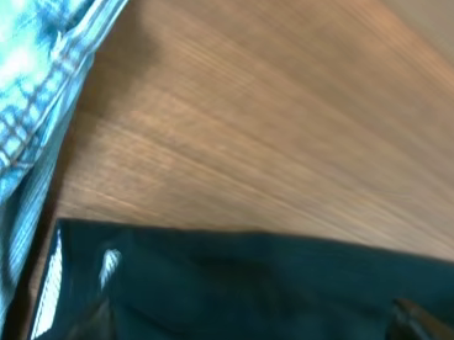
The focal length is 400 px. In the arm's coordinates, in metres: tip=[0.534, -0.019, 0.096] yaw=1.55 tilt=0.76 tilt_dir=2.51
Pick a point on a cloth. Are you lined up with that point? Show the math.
Cloth: at (252, 309)
Going straight down, the gripper lands at: (142, 274)
Gap right in the image: about 0.061 m
Gap up in the image: about -0.021 m
Image right, in the arm's axes = (cos(yaw), sin(yaw)) = (cos(1.55), sin(1.55)) = (0.021, 1.000)
Image up, in the arm's axes = (-sin(yaw), cos(yaw)) = (-1.000, 0.021)
Move = gap right * image right + gap up * image up = 0.061 * (0.021, 1.000) + (-0.021) * (-1.000, 0.021) = (0.022, 0.061) m
Goal = tip + move = (0.534, -0.019) + (0.022, 0.061) = (0.556, 0.042) m
Length of the move = sqrt(0.022^2 + 0.061^2) = 0.065 m
Lined up (within 0.02 m)? 0.065 >= 0.02, so no
